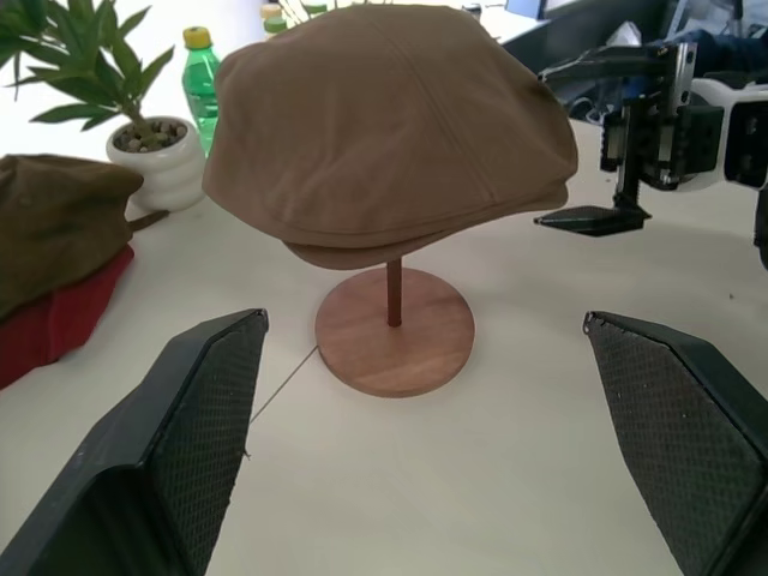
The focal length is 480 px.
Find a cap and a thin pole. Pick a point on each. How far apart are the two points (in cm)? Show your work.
Cap: at (425, 144), depth ≈ 22.7 cm
Thin pole: at (396, 291), depth ≈ 37.8 cm
Offset across the image ≈ 7.1 cm
Depth offset = 37.8 - 22.7 = 15.1 cm
Total distance = √(offset across the image² + depth offset²) = √(7.1² + 15.1²) = 16.7 cm
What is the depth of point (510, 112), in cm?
23.9
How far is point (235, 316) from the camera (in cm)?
9.1
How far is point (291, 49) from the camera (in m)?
0.247
